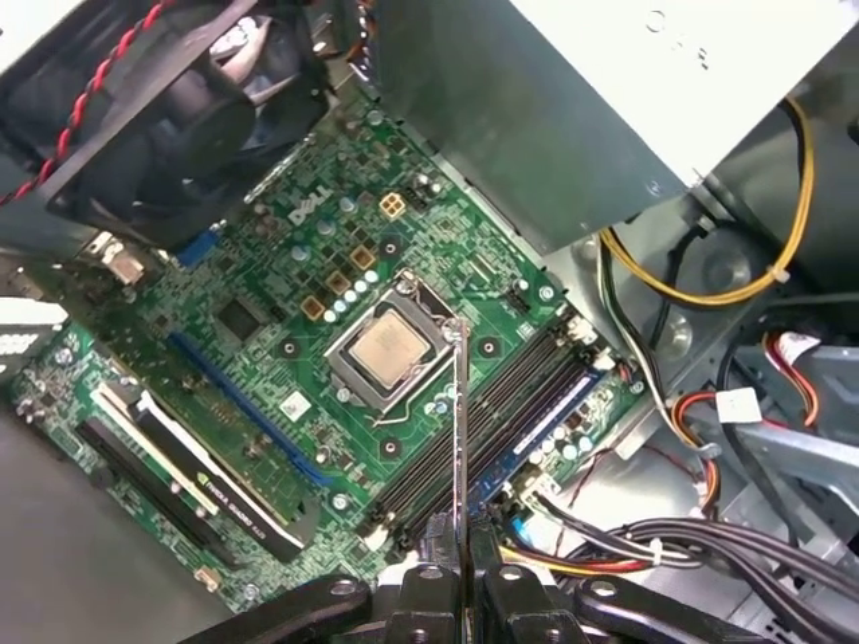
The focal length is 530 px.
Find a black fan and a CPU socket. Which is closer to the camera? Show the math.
Black fan: pixel (207, 101), depth: about 16.7 cm
CPU socket: pixel (395, 348), depth: about 27.8 cm
Comparison: 16.7 < 27.8
Closer to the camera: black fan
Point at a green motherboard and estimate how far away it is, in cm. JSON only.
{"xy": [290, 336], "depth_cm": 28.1}
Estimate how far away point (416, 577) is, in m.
0.11
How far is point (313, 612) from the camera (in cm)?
9.1
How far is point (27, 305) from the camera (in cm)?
23.4
